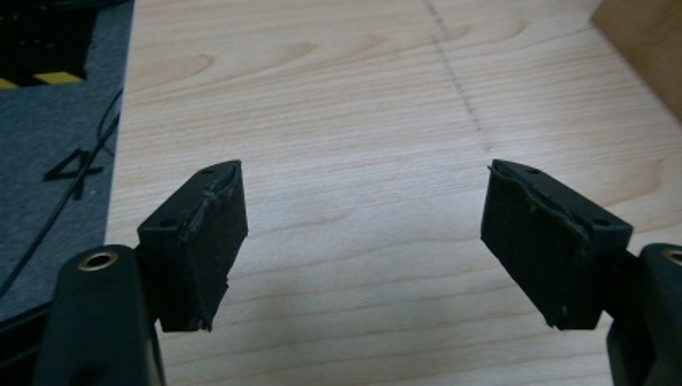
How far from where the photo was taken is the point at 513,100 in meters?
0.161

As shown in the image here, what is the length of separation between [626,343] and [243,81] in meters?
0.160

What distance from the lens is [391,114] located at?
6.09 inches

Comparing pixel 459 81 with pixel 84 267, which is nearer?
pixel 84 267

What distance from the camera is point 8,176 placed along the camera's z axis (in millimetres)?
848

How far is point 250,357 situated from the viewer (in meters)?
0.106

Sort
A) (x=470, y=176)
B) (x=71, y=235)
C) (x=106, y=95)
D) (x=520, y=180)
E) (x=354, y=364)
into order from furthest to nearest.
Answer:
(x=106, y=95) → (x=71, y=235) → (x=470, y=176) → (x=354, y=364) → (x=520, y=180)

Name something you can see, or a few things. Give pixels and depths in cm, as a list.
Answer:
- box (644, 39): 16.6 cm

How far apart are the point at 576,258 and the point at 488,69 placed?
0.127m

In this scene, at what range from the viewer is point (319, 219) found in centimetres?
12.9

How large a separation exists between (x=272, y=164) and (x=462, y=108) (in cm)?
8.8

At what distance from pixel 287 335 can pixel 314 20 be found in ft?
0.512

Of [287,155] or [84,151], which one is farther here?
[84,151]

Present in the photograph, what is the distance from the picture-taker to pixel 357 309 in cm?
11.4

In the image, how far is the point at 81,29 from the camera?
1.080 metres

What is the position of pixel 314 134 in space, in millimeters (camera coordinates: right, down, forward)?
(-11, -25, 148)

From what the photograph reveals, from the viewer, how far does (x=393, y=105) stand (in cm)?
15.7

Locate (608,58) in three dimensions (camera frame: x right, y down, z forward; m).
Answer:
(0.137, -0.069, 0.177)
